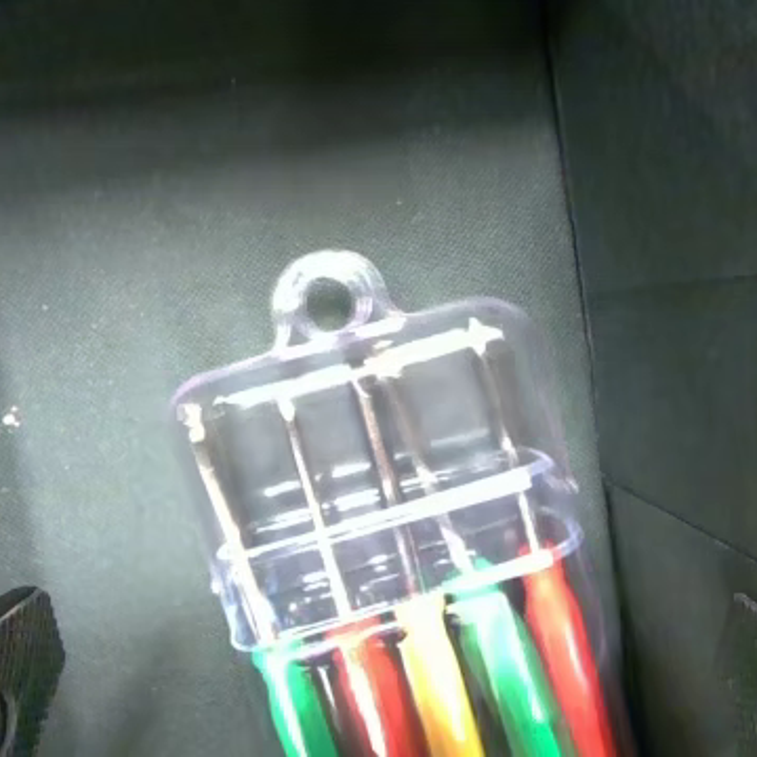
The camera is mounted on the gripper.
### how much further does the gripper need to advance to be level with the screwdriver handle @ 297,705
Still 2.5 cm.

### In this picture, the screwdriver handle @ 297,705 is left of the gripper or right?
Looks like left.

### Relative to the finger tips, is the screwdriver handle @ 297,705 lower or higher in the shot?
In the shot, the screwdriver handle @ 297,705 appears lower than the finger tips.

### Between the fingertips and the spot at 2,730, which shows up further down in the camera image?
In the camera image, the spot at 2,730 appears further down.

